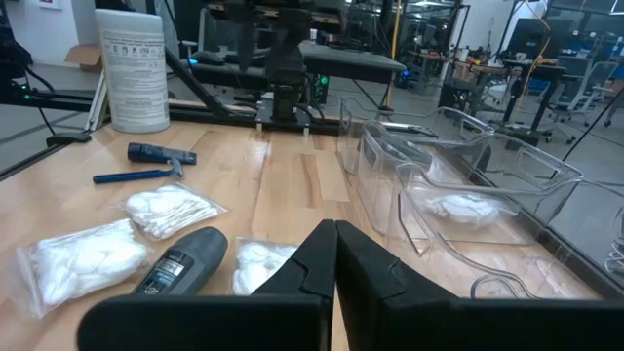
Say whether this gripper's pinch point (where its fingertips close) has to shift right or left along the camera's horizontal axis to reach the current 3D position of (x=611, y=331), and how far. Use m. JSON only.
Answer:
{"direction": "right", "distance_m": 0.023}

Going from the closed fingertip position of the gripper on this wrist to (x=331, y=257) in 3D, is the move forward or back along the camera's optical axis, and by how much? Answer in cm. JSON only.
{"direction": "back", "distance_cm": 3.4}

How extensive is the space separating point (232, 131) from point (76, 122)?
349 millimetres

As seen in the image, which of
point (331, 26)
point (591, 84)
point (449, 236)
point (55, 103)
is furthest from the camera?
point (591, 84)

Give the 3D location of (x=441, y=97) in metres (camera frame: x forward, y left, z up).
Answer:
(5.253, -2.201, 1.330)

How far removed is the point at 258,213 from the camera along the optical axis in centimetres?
41.3

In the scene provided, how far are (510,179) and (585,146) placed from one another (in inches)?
202.74

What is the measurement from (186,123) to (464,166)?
1.956ft

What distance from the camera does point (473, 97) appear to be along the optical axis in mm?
4866

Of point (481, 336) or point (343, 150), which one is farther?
point (343, 150)

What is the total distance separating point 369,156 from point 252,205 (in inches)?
6.85

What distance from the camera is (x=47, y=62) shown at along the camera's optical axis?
484.9cm

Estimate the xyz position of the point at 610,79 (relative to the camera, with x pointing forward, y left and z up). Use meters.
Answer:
(4.679, -4.502, 1.467)

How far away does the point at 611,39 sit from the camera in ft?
14.44

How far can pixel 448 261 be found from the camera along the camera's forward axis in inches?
14.41

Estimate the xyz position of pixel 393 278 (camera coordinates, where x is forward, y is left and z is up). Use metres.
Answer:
(0.065, -0.017, -0.021)

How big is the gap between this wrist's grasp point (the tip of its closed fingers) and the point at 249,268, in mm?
199

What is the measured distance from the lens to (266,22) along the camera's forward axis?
1.286 feet

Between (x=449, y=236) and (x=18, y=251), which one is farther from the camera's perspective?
(x=449, y=236)

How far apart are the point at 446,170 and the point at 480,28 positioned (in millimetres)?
5464

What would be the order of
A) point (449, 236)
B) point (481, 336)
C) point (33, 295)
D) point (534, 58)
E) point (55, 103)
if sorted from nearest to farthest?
point (481, 336) → point (33, 295) → point (449, 236) → point (55, 103) → point (534, 58)

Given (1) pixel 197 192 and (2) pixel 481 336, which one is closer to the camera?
(2) pixel 481 336

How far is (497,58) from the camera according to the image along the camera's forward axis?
14.950 ft

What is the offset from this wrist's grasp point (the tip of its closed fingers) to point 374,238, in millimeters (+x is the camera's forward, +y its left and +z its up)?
(286, -71, -57)

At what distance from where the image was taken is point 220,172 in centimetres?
50.5

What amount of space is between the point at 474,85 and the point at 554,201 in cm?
515.4

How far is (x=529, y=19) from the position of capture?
4109 millimetres
